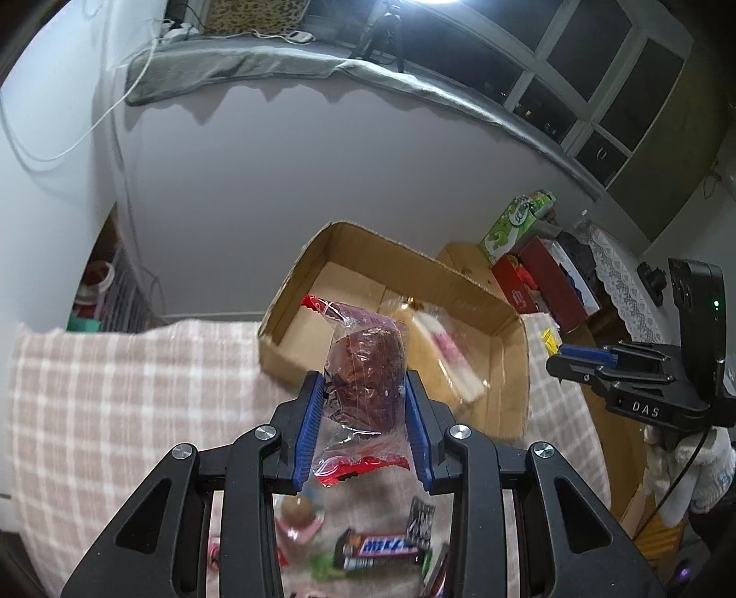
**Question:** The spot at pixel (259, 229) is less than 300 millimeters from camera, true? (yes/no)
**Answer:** No.

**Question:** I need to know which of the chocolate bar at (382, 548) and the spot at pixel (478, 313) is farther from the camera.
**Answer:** the spot at pixel (478, 313)

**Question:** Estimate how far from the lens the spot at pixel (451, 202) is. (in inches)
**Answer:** 29.1 inches from the camera.

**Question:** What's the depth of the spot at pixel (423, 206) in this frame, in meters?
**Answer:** I'd say 0.733 meters.

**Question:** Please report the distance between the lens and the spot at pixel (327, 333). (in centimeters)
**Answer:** Maybe 28.2 centimeters.

